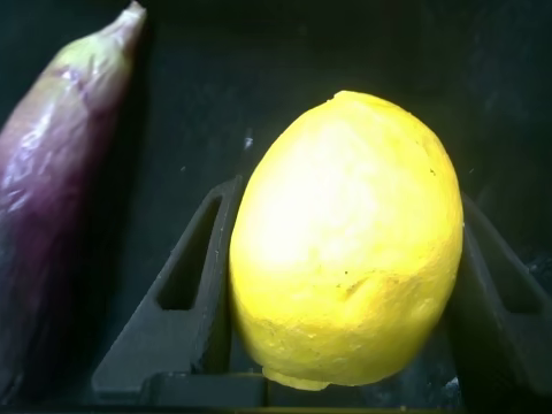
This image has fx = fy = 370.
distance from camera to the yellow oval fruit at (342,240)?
It's roughly 8.9 centimetres from the lens.
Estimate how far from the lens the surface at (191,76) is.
It's roughly 15.7 centimetres from the lens.
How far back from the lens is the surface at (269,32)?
Maybe 15.1 centimetres.
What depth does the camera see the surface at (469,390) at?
Maybe 9.3 centimetres.
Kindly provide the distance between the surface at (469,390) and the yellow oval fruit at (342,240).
Looks like 5.3 centimetres.
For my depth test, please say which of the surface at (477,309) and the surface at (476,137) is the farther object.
The surface at (476,137) is the farther one.
